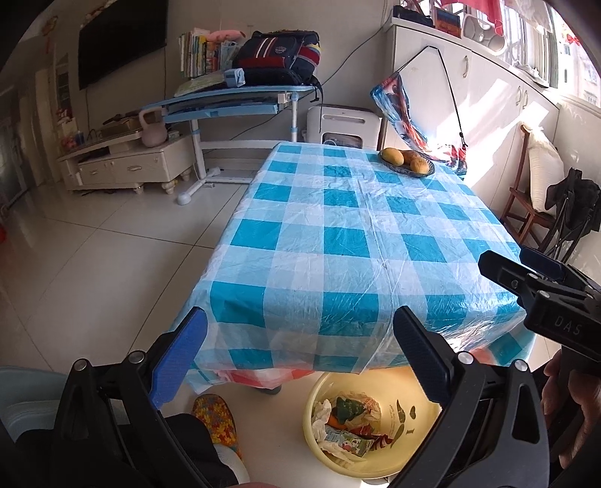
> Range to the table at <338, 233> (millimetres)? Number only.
293
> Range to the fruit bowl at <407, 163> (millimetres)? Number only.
495
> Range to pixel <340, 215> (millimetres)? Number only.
326
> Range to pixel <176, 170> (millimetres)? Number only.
1209
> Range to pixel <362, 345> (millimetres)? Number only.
231
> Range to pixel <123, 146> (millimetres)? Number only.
1086
